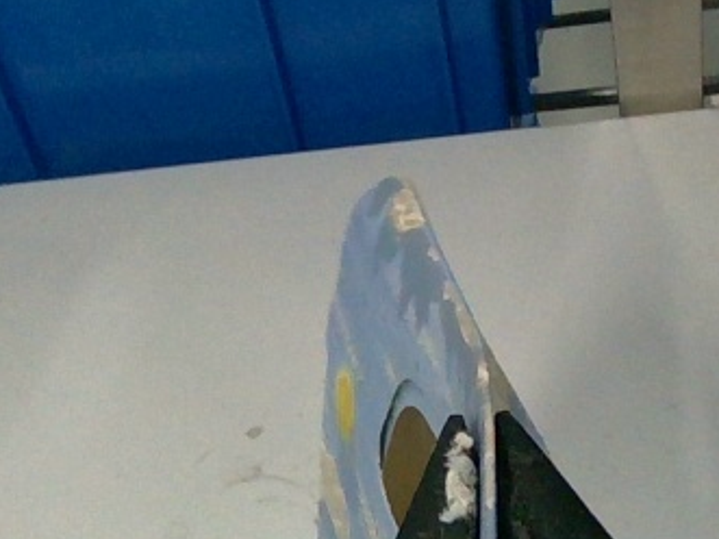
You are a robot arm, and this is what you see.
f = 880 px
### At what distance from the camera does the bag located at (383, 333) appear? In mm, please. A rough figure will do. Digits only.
153

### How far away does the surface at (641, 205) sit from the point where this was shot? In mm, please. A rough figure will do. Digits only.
375

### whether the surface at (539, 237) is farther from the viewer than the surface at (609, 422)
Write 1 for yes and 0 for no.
1

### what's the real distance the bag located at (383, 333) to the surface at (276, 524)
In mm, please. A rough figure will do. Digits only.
165

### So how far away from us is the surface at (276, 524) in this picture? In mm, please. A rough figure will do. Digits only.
297

